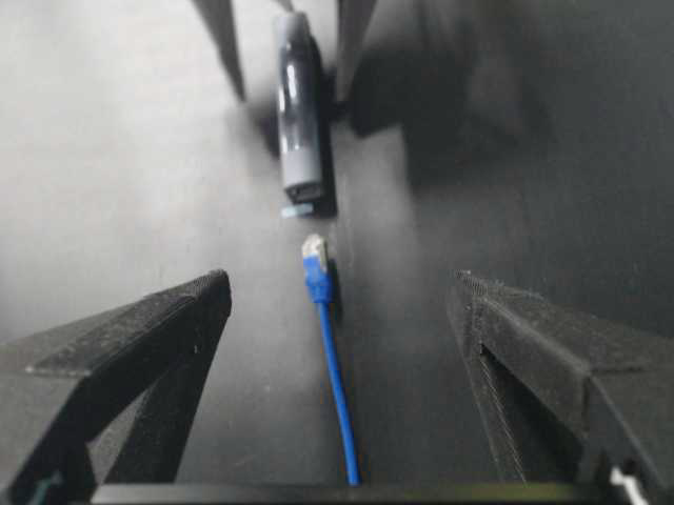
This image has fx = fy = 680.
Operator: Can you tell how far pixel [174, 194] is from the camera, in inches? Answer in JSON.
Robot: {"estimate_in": 15.6}
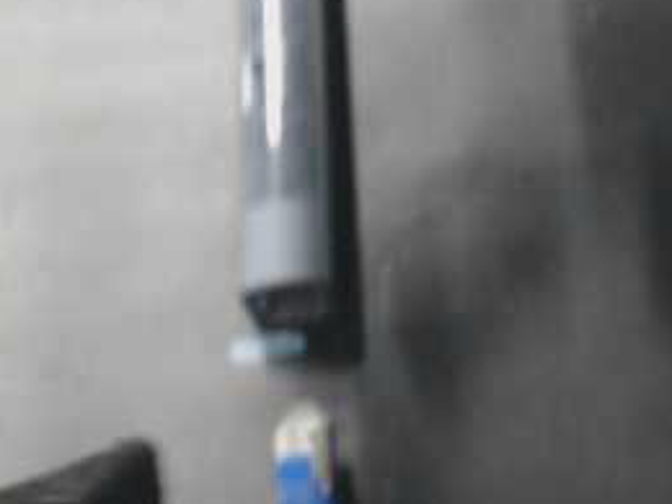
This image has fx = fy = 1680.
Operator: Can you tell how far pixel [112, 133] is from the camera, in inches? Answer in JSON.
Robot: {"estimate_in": 17.0}
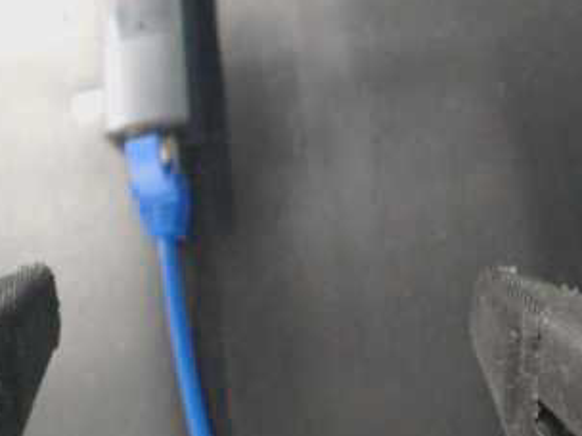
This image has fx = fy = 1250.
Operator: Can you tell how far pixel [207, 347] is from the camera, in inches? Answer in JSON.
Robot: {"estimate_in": 11.5}
